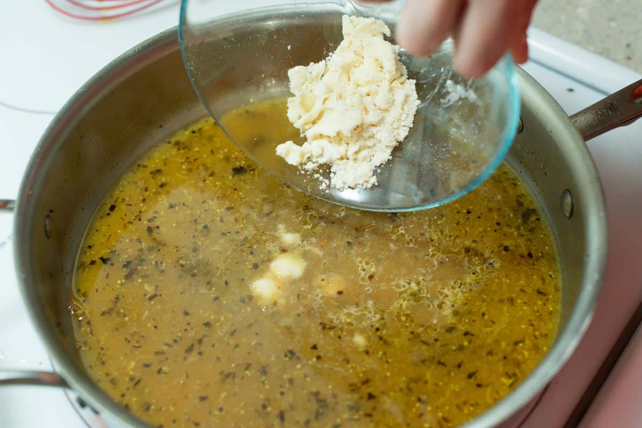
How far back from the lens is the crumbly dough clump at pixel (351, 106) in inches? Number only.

14

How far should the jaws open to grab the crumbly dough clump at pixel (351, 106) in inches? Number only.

2

